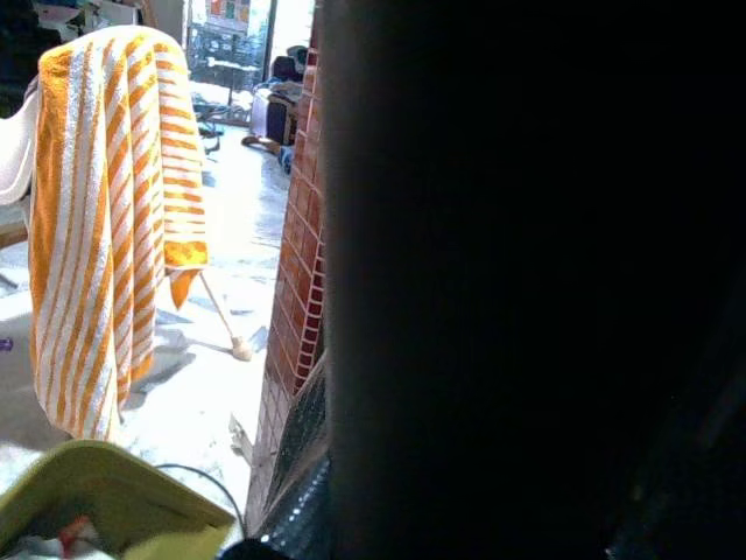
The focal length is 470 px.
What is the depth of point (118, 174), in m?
0.866
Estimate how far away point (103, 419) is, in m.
0.953
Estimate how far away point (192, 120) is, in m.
1.017
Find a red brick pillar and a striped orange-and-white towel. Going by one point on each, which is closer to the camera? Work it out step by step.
Red brick pillar: at (297, 233), depth: about 60.4 cm
Striped orange-and-white towel: at (111, 210), depth: about 87.3 cm
Comparison: 60.4 < 87.3
Answer: red brick pillar
